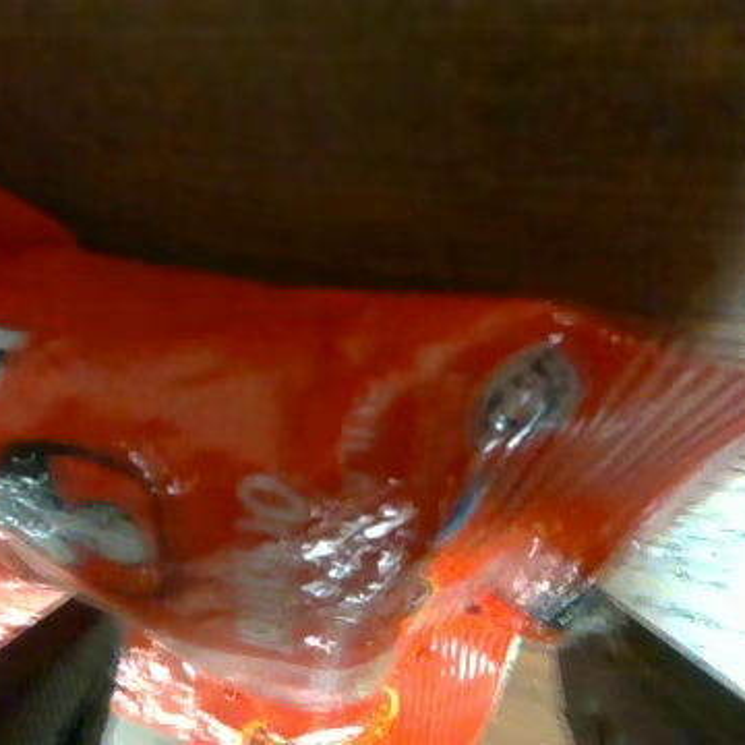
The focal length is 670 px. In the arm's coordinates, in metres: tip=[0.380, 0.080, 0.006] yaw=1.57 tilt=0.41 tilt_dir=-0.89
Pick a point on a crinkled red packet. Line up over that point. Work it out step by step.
Crinkled red packet: at (197, 456)
Where the gripper would land: (333, 617)
Error right in the image ≈ -0.010 m
Error up in the image ≈ 0.040 m
Image right, in the arm's axes = (cos(yaw), sin(yaw)) = (cos(1.57), sin(1.57)) = (0.001, 1.000)
Image up, in the arm's axes = (-sin(yaw), cos(yaw)) = (-1.000, 0.001)
Move = error right × image right + error up × image up = -0.010 × (0.001, 1.000) + 0.040 × (-1.000, 0.001) = (-0.040, -0.010) m
New position = tip + move = (0.380, 0.080) + (-0.040, -0.010) = (0.340, 0.070) m
Length of the move = √((-0.040)² + (-0.010)²) = 0.041 m
Lined up before moving (within 0.02 m)? 0.041 ≥ 0.02, so no
